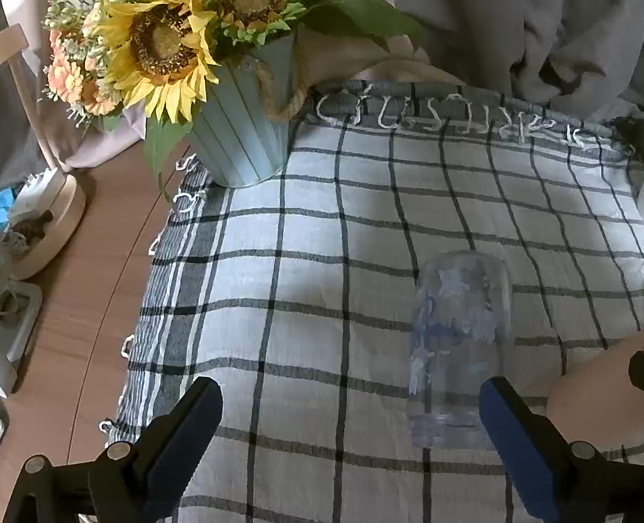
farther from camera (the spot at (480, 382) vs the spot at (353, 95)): The spot at (353, 95).
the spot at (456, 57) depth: 38 centimetres.
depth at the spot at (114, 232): 36 centimetres.
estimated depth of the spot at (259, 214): 34 centimetres.
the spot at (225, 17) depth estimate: 16 centimetres.
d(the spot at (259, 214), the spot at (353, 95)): 20 centimetres.
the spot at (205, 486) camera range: 19 centimetres.
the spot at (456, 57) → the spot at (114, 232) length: 49 centimetres.
